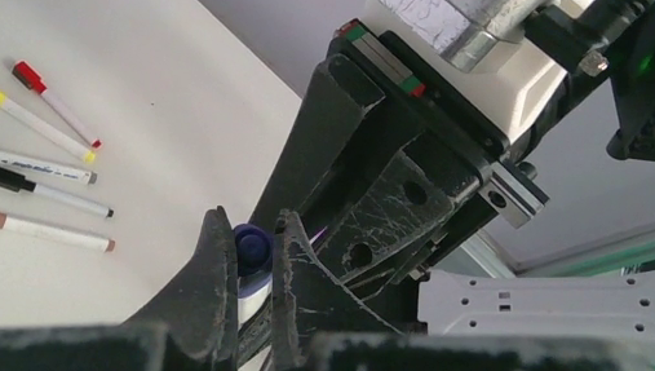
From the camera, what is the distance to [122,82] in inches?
20.18

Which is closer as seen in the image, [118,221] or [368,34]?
[368,34]

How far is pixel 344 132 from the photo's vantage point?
0.555 feet

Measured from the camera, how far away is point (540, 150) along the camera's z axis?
2.358ft

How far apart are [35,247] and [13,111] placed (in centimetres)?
11.7

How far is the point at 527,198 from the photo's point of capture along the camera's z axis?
160mm

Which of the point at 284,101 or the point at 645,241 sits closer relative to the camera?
the point at 284,101

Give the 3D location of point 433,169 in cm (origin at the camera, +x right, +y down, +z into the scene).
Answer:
(2.9, -0.5, 15.9)

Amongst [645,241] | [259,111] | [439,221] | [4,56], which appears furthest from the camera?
[645,241]

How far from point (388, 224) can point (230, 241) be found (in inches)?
2.58

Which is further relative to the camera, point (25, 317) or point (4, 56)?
point (4, 56)

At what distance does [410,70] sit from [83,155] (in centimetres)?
38.5

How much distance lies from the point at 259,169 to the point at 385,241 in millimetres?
419

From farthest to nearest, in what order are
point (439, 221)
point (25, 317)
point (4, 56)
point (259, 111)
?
1. point (259, 111)
2. point (4, 56)
3. point (25, 317)
4. point (439, 221)

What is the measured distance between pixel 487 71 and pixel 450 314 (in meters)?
0.345

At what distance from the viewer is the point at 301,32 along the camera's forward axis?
0.708 metres

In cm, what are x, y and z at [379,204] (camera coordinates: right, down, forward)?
(1.5, 0.6, 17.1)

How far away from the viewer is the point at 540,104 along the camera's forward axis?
0.504 feet

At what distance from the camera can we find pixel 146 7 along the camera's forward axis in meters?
0.558

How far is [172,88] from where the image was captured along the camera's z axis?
54.5 cm

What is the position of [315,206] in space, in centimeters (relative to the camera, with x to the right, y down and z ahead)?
(-0.5, 0.7, 18.9)

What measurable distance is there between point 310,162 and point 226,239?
71 mm

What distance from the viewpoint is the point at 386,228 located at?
6.78 inches
